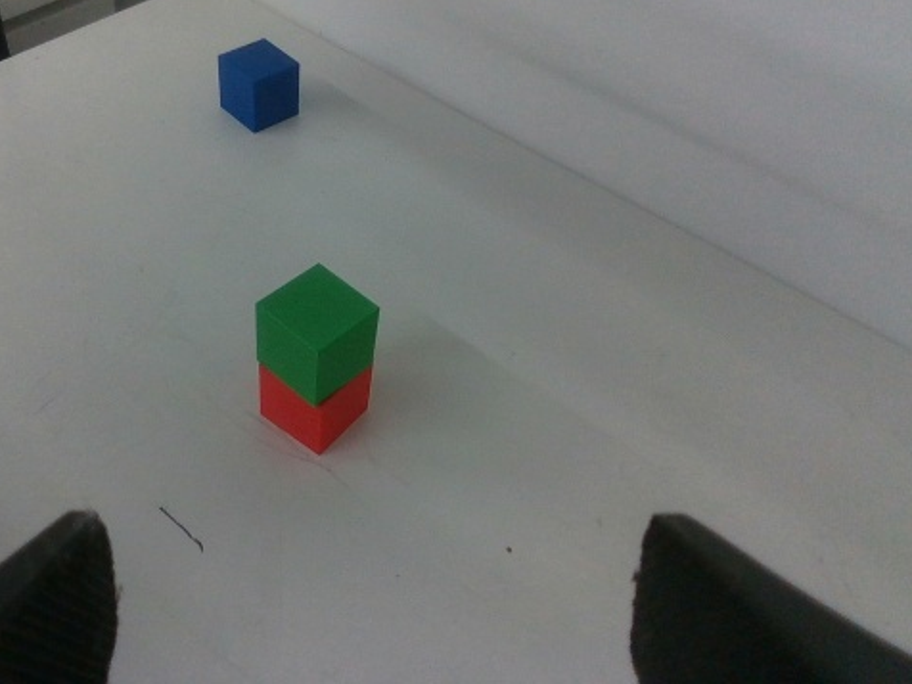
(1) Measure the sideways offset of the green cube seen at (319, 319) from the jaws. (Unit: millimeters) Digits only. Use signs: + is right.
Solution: -16
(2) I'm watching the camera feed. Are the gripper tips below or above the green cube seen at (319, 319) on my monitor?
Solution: below
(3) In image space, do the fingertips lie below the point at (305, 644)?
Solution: no
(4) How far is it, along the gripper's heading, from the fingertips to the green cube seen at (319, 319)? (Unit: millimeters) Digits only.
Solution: 355
